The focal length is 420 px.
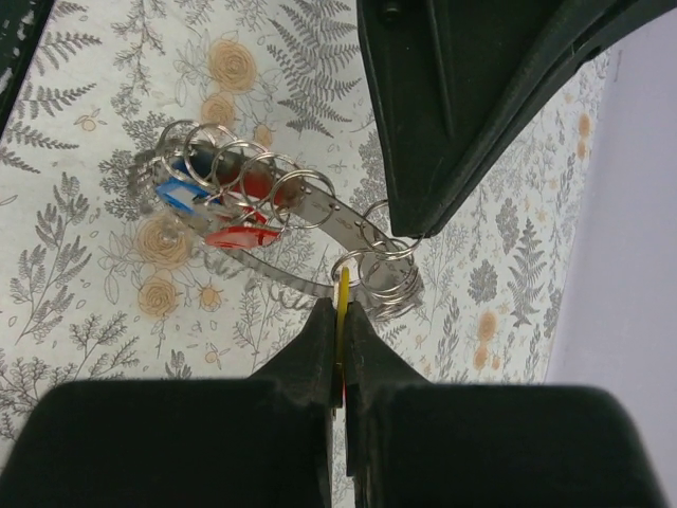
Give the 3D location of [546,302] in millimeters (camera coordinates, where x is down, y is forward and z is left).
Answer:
(66, 630, -312)

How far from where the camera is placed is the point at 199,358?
32.4 centimetres

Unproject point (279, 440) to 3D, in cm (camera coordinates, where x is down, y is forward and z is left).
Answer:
(1.8, 4.0, 0.6)

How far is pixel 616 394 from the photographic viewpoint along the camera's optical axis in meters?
0.591

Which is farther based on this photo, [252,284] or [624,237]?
[624,237]

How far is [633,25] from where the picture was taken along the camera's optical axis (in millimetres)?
128

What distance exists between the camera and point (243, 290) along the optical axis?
34.2cm

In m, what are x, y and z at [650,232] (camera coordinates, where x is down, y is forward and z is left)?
(-0.040, 0.613, -0.461)

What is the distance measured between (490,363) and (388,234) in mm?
256

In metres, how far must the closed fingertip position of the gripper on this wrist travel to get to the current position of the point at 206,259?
0.203

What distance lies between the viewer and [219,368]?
33.4 cm

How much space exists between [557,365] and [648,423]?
13.7 centimetres

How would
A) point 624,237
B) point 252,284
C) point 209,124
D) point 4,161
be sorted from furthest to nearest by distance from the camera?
1. point 624,237
2. point 252,284
3. point 209,124
4. point 4,161

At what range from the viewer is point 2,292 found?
0.821 ft

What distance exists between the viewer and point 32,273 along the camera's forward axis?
25.8 centimetres

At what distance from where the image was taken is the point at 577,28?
0.373ft

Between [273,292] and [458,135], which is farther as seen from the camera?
[273,292]

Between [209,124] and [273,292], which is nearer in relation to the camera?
[209,124]

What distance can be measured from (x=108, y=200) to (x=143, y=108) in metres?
0.070

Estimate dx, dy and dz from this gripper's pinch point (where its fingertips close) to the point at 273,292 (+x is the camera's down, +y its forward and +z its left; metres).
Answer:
(0.011, 0.209, 0.059)

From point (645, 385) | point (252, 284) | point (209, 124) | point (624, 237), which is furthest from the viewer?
point (624, 237)

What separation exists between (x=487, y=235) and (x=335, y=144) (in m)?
0.253

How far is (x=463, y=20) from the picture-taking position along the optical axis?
12.4cm

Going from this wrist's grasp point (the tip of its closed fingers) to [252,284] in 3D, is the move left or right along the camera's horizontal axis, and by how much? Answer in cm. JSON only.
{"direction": "left", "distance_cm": 7.4}

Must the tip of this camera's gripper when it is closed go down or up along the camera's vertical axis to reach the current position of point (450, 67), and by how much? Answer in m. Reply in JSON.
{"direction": "up", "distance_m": 0.078}

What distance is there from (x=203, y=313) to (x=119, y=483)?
309 mm

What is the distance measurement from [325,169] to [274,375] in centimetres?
31.8
